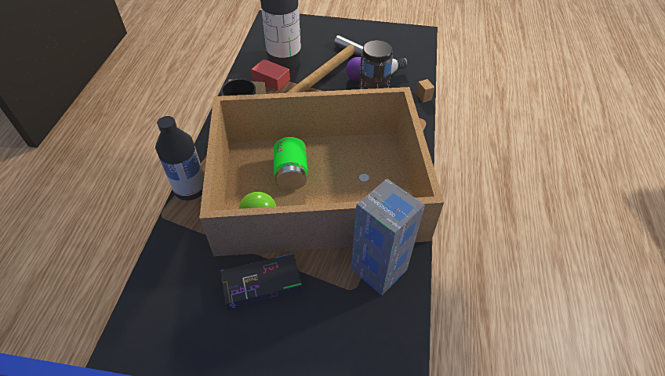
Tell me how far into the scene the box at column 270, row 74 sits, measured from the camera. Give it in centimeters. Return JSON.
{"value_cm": 110.4}
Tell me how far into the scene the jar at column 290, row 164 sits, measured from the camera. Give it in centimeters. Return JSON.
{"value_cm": 87.8}
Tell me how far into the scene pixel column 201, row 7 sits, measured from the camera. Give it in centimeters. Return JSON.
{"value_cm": 252.8}
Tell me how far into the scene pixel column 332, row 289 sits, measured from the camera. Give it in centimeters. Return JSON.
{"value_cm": 78.8}
